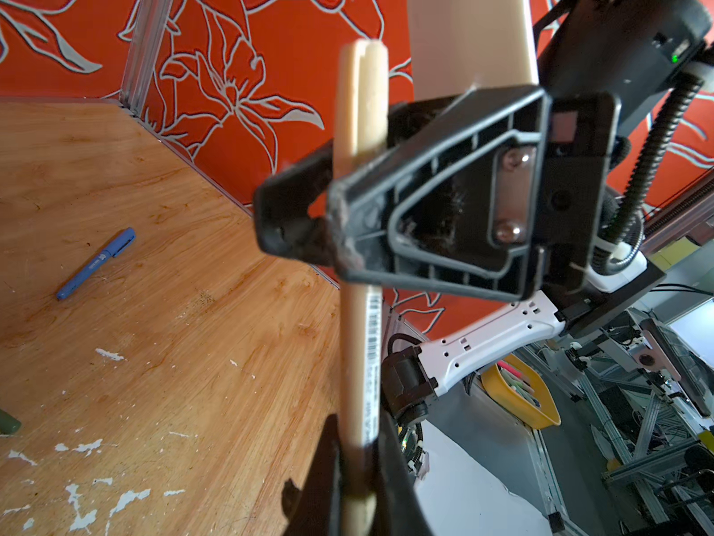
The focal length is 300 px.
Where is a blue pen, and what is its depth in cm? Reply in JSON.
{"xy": [119, 242], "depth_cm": 42.7}
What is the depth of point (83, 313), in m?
0.352
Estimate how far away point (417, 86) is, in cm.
11.9
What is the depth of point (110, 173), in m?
0.510
